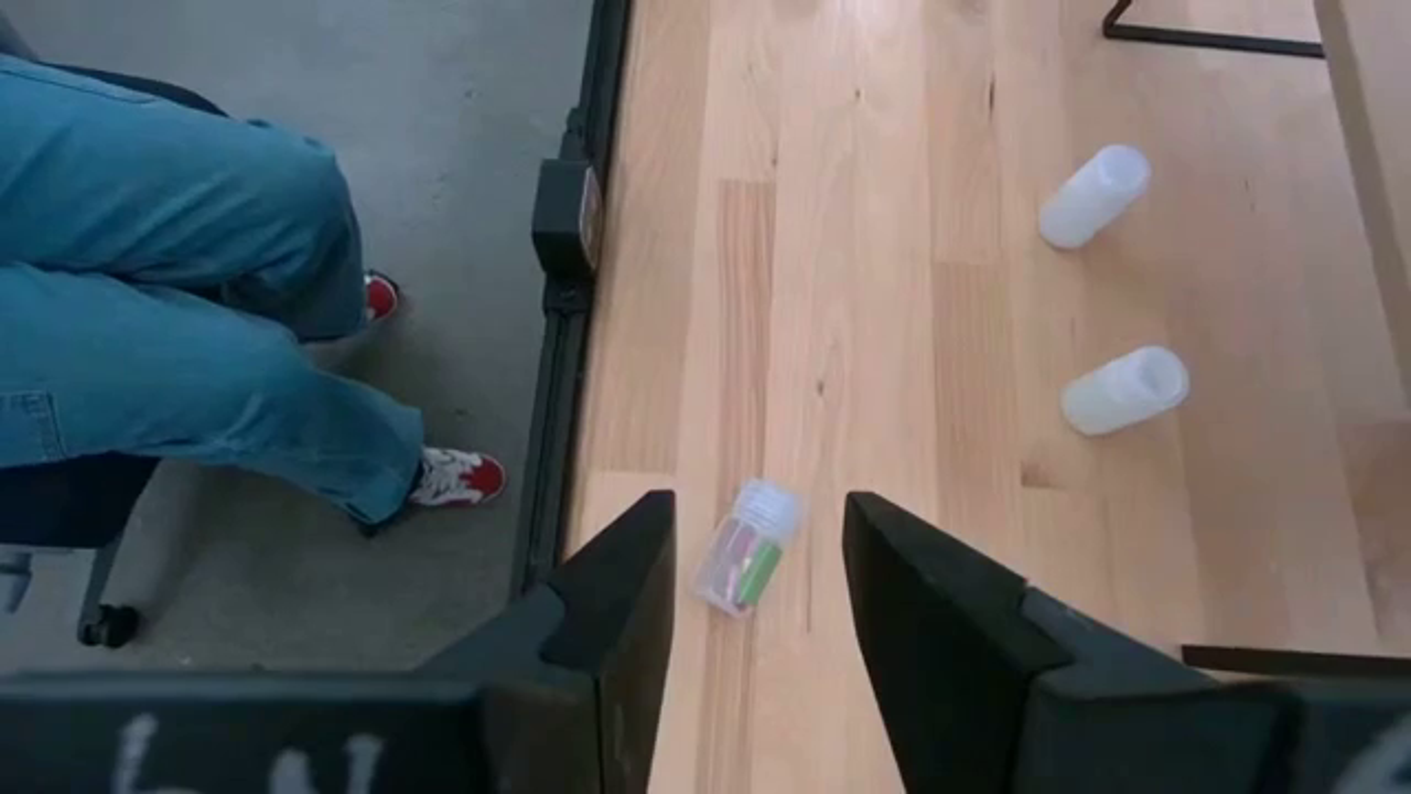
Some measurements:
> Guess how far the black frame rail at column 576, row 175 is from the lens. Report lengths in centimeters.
roughly 36.2 centimeters
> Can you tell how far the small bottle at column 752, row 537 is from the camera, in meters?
roughly 0.341 meters
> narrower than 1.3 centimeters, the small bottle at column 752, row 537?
no
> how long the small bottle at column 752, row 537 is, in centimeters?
roughly 6.3 centimeters
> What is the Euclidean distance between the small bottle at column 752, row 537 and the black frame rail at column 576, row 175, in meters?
roughly 0.199 meters
